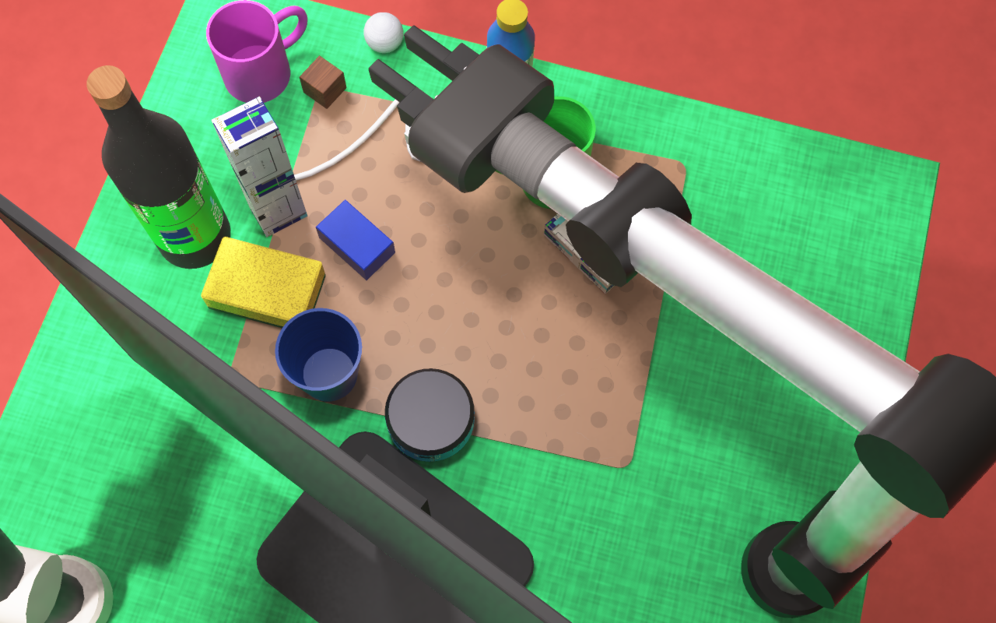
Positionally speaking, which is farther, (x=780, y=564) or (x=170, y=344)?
(x=780, y=564)

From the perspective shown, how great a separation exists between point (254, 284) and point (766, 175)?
54.2 centimetres

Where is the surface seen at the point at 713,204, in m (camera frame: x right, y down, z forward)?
(0.226, -0.112, 1.218)

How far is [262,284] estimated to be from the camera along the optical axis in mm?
1140

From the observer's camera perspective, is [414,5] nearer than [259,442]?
No

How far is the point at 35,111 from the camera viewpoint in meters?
2.151

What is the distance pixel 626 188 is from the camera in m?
0.864

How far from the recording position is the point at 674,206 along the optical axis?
0.861m

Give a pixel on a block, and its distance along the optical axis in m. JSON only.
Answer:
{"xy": [355, 239], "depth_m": 1.163}

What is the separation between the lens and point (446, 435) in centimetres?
109.3

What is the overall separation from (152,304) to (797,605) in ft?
2.247

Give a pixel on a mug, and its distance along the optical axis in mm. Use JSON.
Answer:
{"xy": [249, 39], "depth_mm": 1255}

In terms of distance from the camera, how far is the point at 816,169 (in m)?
1.234

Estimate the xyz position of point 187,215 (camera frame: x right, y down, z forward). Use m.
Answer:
(-0.287, -0.089, 1.079)

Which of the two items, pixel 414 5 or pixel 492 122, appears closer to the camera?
pixel 492 122

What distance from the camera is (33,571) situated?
90.0cm

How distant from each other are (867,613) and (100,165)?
153.5 centimetres

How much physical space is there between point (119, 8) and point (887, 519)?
1.901 m

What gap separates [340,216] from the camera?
46.10 inches
